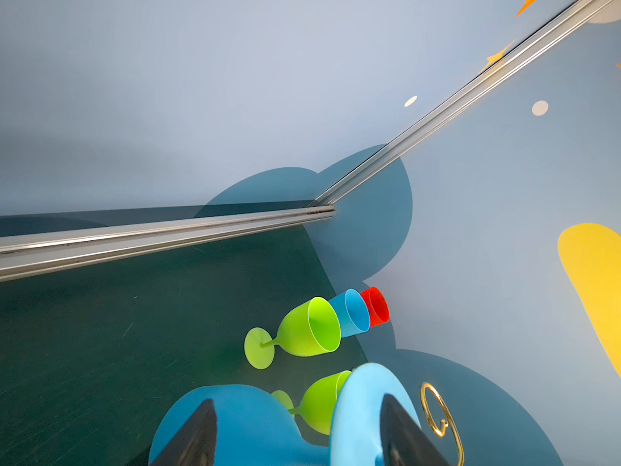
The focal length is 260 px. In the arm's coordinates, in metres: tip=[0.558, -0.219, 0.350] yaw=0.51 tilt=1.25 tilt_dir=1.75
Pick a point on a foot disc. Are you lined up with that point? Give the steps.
Foot disc: at (361, 404)
Where the gripper would land, going straight down: (78, 455)
Error right in the picture: about 0.040 m
Error up in the picture: about 0.005 m
Picture right, in the arm's axes = (cos(yaw), sin(yaw)) = (cos(0.51), sin(0.51)) = (0.873, 0.488)
Picture up, in the arm's axes = (-sin(yaw), cos(yaw)) = (-0.488, 0.873)
Move = error right * picture right + error up * picture up = 0.040 * (0.873, 0.488) + 0.005 * (-0.488, 0.873) = (0.032, 0.024) m
Goal = tip + move = (0.558, -0.219) + (0.032, 0.024) = (0.590, -0.195) m
Length of the move = sqrt(0.032^2 + 0.024^2) = 0.040 m
Lined up (within 0.02 m)? 0.040 >= 0.02, so no
